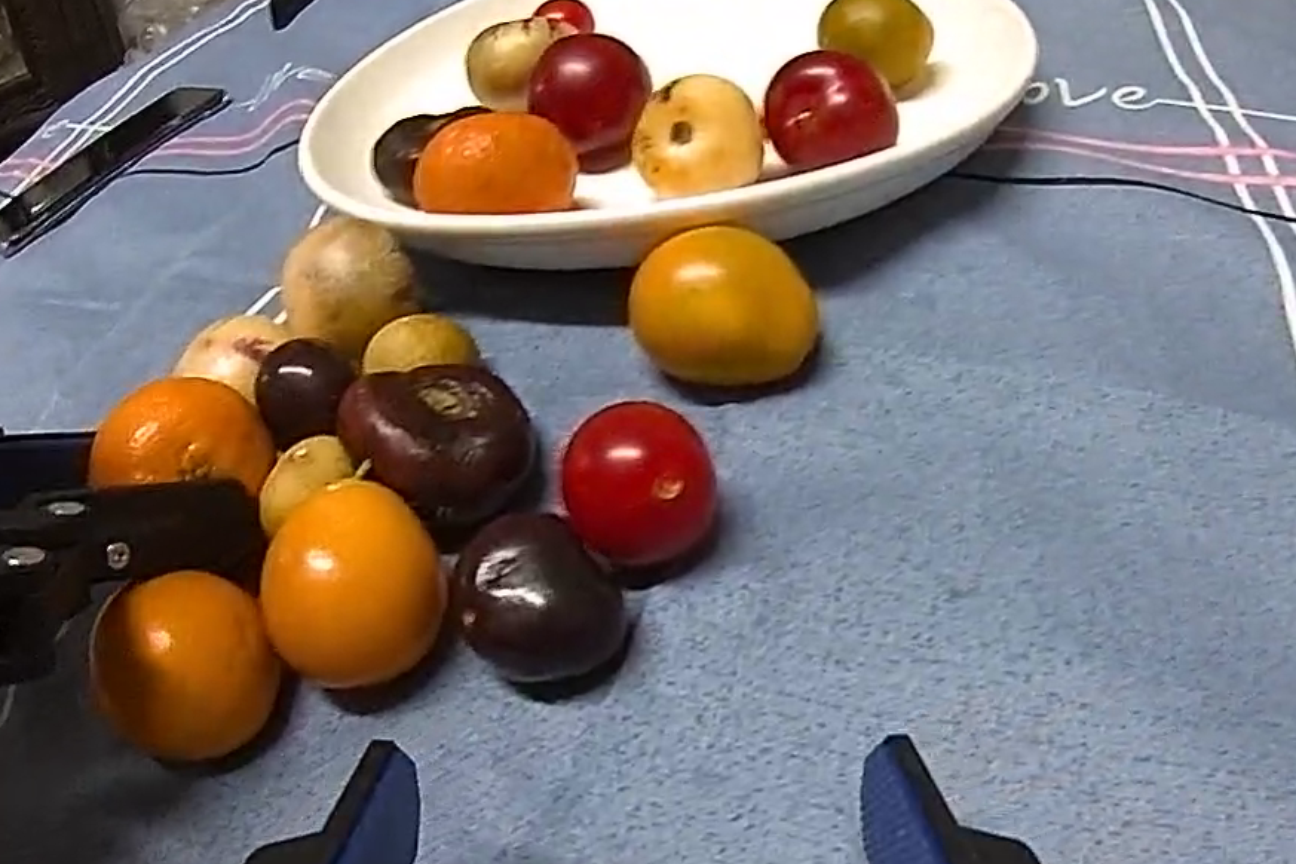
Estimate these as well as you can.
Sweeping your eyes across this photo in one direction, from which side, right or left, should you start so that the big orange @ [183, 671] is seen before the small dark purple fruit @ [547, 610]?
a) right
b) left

b

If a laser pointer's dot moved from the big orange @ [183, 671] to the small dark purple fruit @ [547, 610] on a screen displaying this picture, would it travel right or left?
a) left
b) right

b

